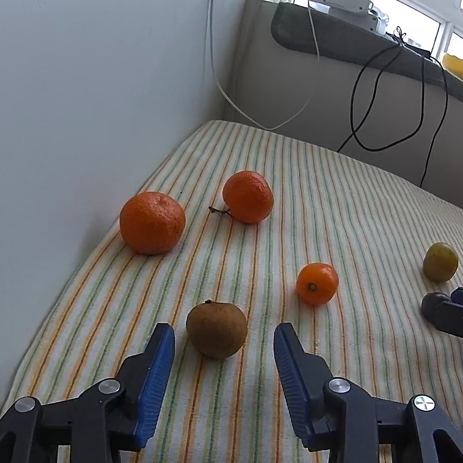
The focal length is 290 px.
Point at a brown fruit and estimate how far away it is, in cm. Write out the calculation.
Pixel: (217, 329)
Edges: (185, 325), (247, 335)
Size in the image = √((247 − 185)² + (335 − 325)²) = 63 px
Actual size ≈ 2.7 cm
Depth = focal length × actual size / size in the image = 290 × 2.7 / 63 = 12.4 cm
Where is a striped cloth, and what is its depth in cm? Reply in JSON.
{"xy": [349, 235], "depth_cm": 22.1}
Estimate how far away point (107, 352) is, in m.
0.12
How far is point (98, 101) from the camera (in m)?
0.12
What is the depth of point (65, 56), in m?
0.09
